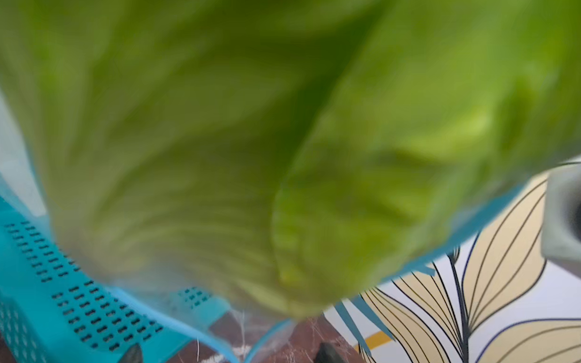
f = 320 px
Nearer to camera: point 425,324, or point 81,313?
Point 81,313
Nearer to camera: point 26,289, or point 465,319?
Point 26,289
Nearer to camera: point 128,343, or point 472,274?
Point 128,343
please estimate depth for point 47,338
12.0 cm
